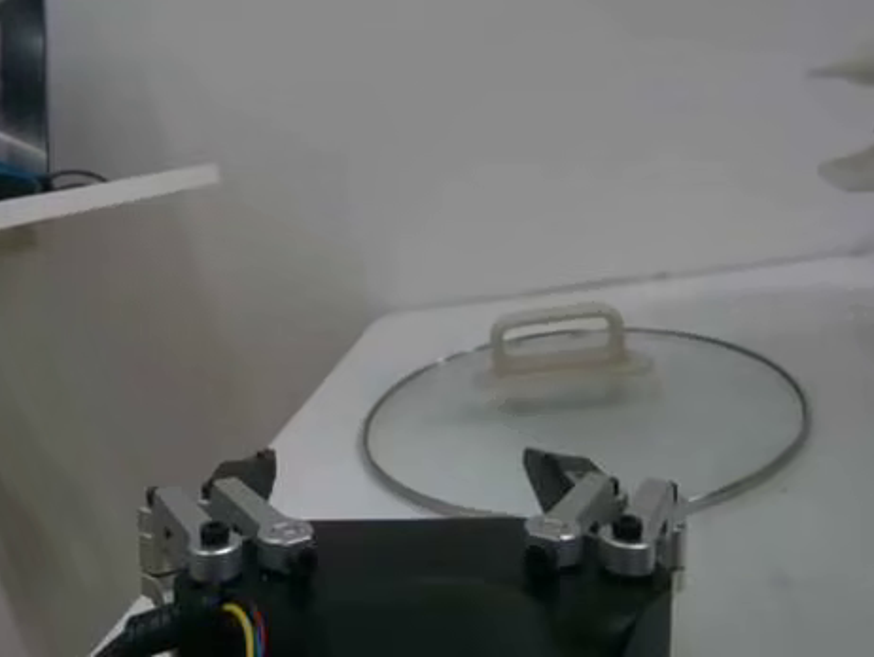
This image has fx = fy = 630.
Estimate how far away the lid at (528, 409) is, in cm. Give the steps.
Actual size ≈ 28.7 cm
Edge pixels: (368, 414), (807, 403)
Size in the image = √((807 − 368)² + (414 − 403)²) = 439 px
Depth = focal length × actual size / size in the image = 630 × 28.7 / 439 = 41.2 cm
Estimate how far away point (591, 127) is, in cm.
66.0
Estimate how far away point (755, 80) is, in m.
0.607
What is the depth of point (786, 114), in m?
0.608
